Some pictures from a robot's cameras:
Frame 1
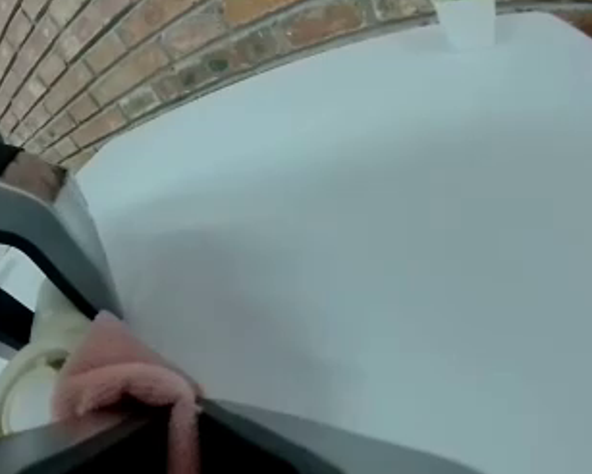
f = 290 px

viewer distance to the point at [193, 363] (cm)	12.4
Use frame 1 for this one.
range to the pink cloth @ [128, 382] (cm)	8.4
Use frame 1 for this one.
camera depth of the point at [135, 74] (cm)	43.6
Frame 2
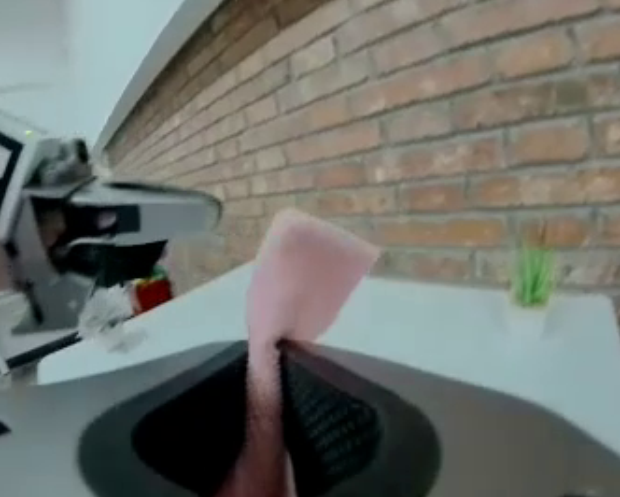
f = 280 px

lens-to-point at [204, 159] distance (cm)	83.9
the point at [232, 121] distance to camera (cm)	68.8
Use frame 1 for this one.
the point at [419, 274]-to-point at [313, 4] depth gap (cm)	20.6
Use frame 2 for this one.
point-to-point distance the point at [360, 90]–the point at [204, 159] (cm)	58.7
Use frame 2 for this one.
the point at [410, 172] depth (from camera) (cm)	45.8
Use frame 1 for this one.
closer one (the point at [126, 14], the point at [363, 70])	point at [363, 70]
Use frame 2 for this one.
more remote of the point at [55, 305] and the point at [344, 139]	point at [344, 139]
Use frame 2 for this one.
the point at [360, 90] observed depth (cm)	44.8
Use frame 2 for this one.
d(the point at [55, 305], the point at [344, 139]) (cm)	50.0
